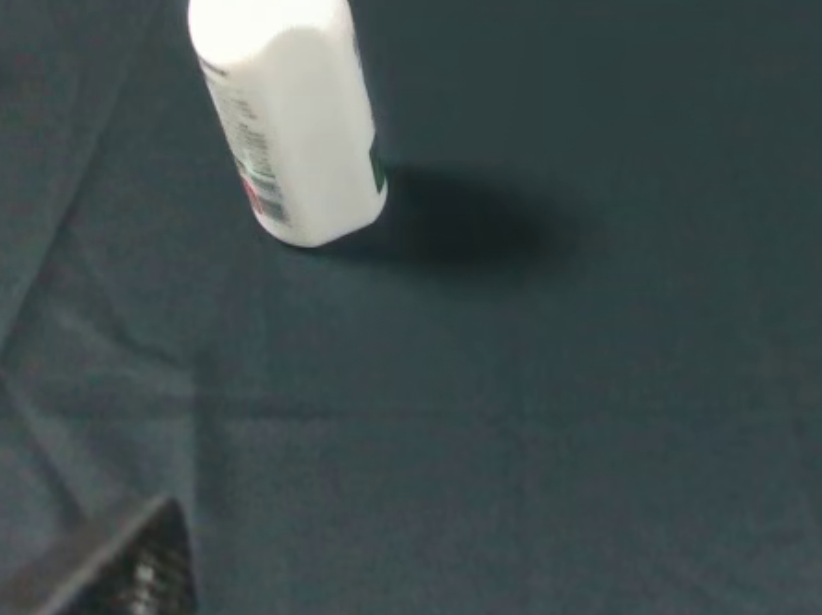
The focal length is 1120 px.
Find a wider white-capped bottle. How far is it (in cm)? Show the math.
Pixel: (270, 12)
Edge pixels: (208, 82), (353, 31)
Apparent size = √((353 − 208)² + (82 − 31)²) = 154 px
Real size ≈ 5.6 cm
Distance from the camera = focal length × real size / apparent size = 1120 × 5.6 / 154 = 40.7 cm
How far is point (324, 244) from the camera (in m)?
0.48
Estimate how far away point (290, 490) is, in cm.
40.7
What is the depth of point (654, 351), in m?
0.45
